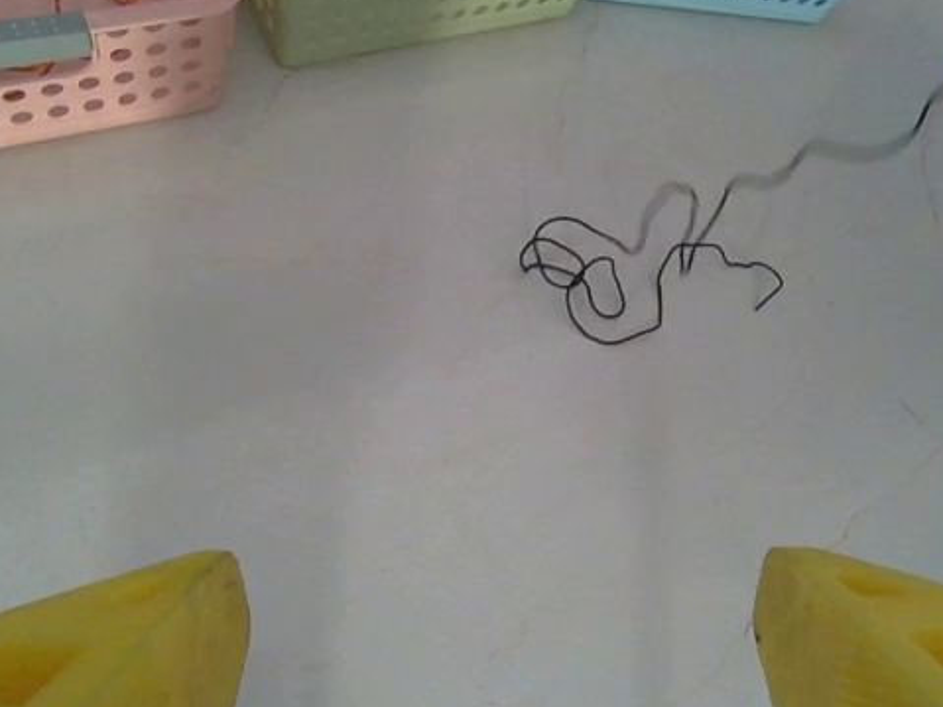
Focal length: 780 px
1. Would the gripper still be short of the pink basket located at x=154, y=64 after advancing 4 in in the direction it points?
yep
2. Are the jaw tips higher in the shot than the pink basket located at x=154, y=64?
Nope.
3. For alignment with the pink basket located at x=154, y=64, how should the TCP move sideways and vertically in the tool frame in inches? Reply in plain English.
Shift it 5.9 in to the left and 0.8 in up.
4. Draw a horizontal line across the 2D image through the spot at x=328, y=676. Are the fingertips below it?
Nope.
